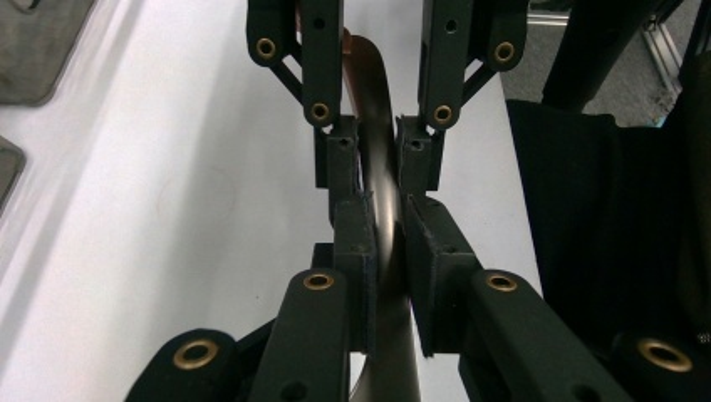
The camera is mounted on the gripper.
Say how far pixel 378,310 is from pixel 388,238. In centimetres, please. That's roughly 1.9 cm.
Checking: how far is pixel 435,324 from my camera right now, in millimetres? Around 77 mm.
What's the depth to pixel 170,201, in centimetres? It's roughly 18.7 cm from the lens.
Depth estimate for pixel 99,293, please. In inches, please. It's about 6.6 in away.
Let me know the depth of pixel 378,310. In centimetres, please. Its depth is about 9.2 cm.
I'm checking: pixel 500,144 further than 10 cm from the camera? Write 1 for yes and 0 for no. 1
